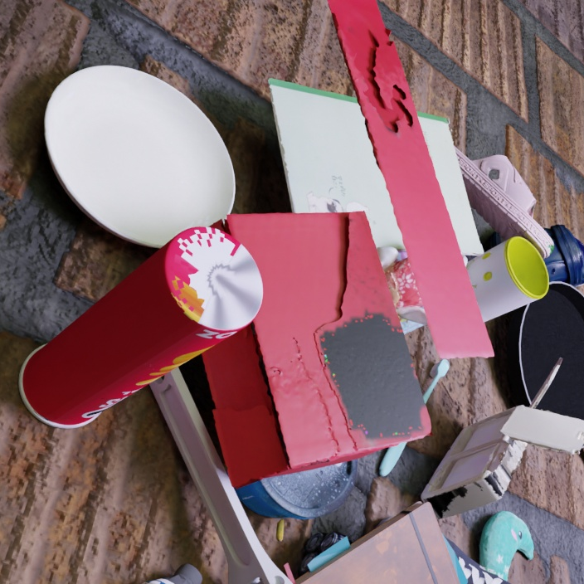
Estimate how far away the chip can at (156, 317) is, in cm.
51.7
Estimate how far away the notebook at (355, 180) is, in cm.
81.9
